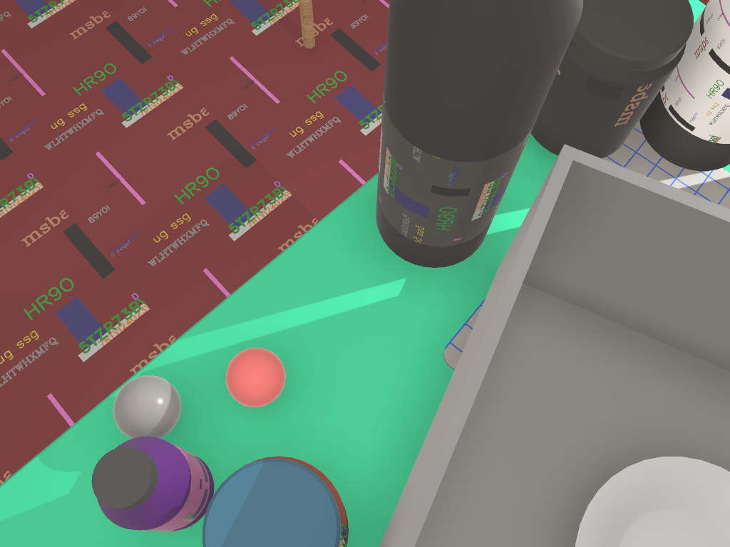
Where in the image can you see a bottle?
[152, 486]

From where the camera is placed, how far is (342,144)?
1.50 metres

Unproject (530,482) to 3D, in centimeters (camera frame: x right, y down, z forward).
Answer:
(11.1, 14.0, 45.1)

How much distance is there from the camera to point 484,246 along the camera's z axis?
51.6cm

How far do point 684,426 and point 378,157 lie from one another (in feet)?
3.61

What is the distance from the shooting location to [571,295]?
48.6 cm

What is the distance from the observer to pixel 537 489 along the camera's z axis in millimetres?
450

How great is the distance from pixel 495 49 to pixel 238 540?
264 millimetres

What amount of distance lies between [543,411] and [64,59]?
58.87 inches

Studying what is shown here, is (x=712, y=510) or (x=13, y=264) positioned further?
(x=13, y=264)

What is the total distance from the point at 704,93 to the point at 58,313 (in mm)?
1237

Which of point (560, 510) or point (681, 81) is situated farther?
point (681, 81)

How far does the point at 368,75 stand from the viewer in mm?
1564

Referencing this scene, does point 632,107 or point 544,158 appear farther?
point 544,158

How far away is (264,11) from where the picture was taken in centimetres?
162.7

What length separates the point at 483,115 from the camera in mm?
324

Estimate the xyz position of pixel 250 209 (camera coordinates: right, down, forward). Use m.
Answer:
(-0.243, -0.135, 1.436)

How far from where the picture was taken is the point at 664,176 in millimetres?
537
